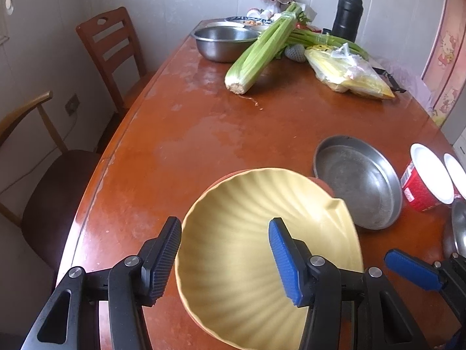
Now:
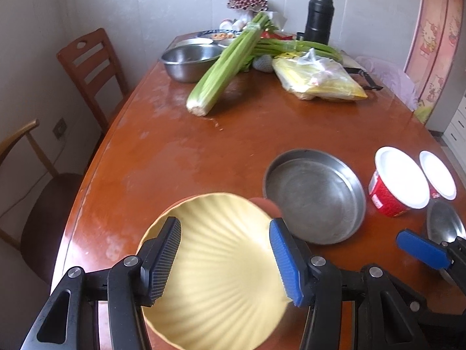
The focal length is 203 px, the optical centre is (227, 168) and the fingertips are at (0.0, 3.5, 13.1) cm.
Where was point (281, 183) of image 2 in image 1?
[325, 167]
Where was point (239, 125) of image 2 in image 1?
[278, 106]
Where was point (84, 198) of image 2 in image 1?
[105, 169]
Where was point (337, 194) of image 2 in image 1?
[375, 184]
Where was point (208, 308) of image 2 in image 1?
[247, 292]
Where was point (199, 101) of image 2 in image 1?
[240, 78]
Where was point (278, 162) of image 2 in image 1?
[323, 145]
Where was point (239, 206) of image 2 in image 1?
[296, 183]
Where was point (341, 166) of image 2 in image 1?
[379, 157]
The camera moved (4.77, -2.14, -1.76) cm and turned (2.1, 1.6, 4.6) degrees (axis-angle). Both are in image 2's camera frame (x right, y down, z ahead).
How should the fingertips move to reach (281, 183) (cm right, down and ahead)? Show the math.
In image 1: (325, 167)
Lens distortion: too large to triangulate
Depth ≈ 25.4 cm
Right of the camera = (x − centre x) × depth / focal length = (281 − 227) × 25.4 / 203 = 6.8 cm
Down from the camera = (y − centre y) × depth / focal length = (183 − 168) × 25.4 / 203 = 1.9 cm
Offset = (right, down, depth) − fingertips = (6.8, 1.9, 25.4) − (0.0, 3.5, 13.1) = (6.8, -1.6, 12.3) cm
Is that point where the fingertips would close? no
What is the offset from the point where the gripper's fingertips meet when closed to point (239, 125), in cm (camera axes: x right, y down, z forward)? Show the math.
In image 1: (278, 106)
Lens distortion: too large to triangulate
Depth ≈ 33.9 cm
Right of the camera ≈ 2.0 cm
Down from the camera ≈ -7.4 cm
Offset = (right, down, depth) − fingertips = (2.0, -7.4, 33.9) − (0.0, 3.5, 13.1) = (2.0, -10.9, 20.8) cm
Is that point where the fingertips would close? no
